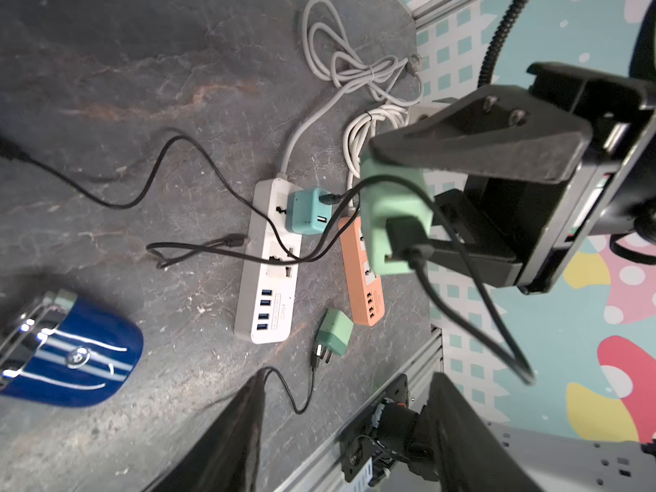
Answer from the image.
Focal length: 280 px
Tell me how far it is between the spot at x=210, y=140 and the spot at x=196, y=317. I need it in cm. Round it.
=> 16 cm
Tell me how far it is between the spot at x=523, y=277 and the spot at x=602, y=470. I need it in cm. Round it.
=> 29 cm
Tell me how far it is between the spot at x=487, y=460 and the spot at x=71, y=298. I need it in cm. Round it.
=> 23 cm
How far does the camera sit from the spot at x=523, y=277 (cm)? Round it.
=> 14 cm
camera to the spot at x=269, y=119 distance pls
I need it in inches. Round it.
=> 12 in
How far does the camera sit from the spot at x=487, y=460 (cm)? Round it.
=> 6 cm
